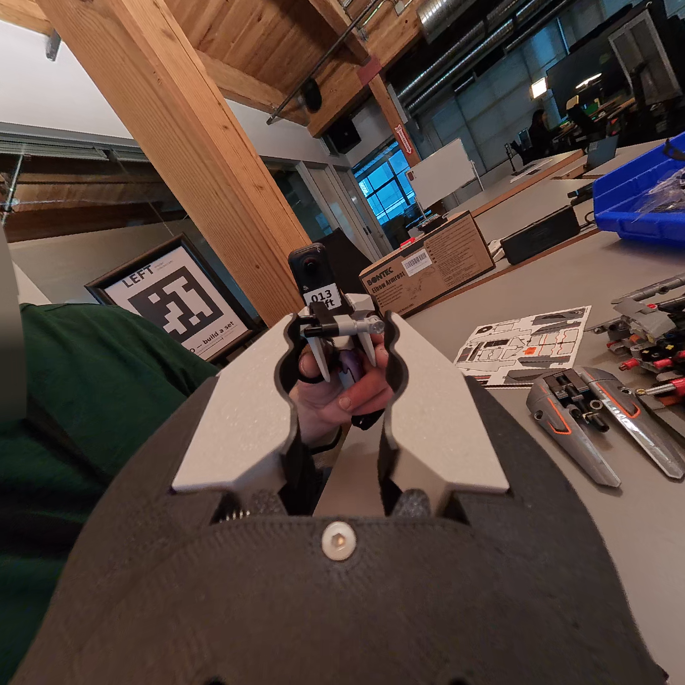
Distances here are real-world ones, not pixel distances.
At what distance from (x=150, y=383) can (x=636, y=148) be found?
144.8cm

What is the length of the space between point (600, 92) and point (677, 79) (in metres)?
4.951

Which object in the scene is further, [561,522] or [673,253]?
[673,253]

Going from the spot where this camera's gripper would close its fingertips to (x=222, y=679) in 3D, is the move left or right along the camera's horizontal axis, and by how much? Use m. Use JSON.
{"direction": "left", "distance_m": 0.016}

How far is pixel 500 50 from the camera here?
498.1 cm

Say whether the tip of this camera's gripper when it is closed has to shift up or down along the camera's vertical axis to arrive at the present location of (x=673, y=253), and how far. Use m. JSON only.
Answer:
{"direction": "up", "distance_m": 0.097}

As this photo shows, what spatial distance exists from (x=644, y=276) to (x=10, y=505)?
0.673m

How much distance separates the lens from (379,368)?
0.838 feet

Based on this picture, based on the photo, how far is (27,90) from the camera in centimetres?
159.8

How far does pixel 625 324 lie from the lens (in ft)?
0.893

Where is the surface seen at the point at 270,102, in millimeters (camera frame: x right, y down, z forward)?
(-953, -3193, 3831)

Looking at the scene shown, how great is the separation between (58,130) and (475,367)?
2539 mm

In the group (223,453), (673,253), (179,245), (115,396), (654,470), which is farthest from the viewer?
(179,245)

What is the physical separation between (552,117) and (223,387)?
7.278 metres

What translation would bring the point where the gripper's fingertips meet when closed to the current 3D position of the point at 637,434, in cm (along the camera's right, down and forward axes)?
(20.5, 7.9, 4.8)

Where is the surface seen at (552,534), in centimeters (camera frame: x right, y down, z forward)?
(4.0, 3.6, 5.4)

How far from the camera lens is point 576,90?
174.06 inches

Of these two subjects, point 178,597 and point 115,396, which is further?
point 115,396

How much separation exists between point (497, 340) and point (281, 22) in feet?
14.929

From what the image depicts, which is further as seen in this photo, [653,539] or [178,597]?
[653,539]

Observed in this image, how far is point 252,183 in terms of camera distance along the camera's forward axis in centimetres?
68.3

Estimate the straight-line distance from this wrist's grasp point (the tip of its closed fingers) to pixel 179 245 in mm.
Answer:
734

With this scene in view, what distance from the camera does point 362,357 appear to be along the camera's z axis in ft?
0.859

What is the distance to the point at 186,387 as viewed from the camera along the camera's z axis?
15.06 inches

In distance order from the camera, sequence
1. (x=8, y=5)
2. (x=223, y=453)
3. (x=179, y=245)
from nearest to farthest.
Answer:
(x=223, y=453), (x=179, y=245), (x=8, y=5)

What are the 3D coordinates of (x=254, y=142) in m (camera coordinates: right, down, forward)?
(-1.022, -2.313, 3.325)

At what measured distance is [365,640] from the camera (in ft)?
0.129
